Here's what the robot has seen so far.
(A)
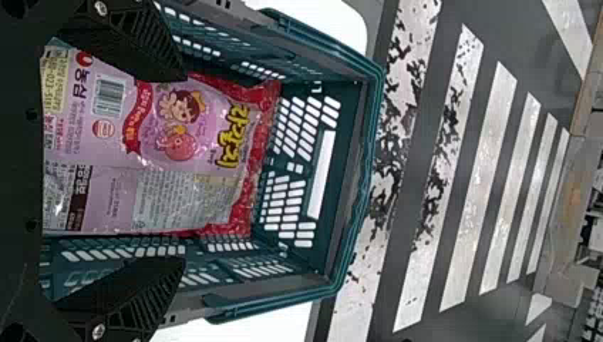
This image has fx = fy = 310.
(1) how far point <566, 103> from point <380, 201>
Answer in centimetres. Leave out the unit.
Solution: 423
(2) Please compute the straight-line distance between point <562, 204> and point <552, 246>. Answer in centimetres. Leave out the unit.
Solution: 70
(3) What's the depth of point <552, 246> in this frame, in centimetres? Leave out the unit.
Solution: 506
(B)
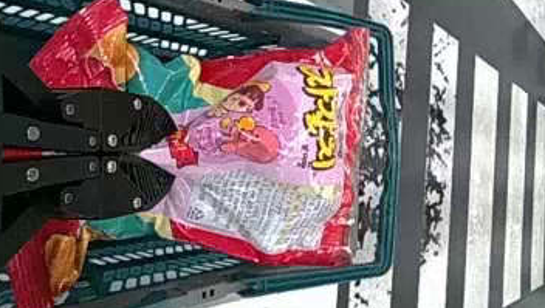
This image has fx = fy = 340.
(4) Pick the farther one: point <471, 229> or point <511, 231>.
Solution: point <511, 231>
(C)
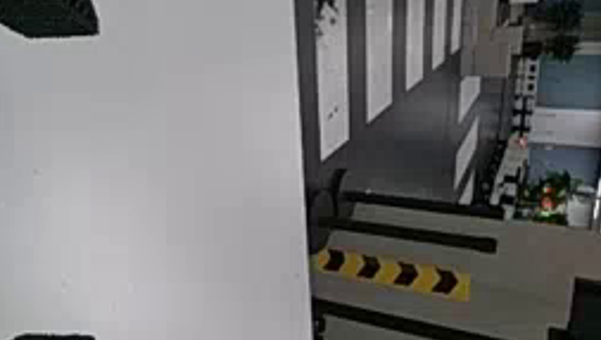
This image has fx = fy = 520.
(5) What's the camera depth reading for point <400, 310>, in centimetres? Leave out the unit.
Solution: 266
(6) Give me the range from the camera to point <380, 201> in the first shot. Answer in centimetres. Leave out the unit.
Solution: 188
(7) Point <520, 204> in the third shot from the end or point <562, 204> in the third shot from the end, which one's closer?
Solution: point <520, 204> in the third shot from the end
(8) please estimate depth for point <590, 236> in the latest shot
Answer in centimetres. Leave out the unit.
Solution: 279
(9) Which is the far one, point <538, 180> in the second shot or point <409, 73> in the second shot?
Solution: point <538, 180> in the second shot
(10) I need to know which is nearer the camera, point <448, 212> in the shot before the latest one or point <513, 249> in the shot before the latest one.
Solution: point <448, 212> in the shot before the latest one
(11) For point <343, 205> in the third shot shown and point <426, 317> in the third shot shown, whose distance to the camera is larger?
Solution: point <343, 205> in the third shot shown
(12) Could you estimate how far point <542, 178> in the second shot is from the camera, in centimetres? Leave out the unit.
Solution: 401
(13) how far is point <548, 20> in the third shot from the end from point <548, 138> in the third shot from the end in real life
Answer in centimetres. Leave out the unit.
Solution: 155
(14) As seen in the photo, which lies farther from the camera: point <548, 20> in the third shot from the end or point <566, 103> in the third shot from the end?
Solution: point <566, 103> in the third shot from the end
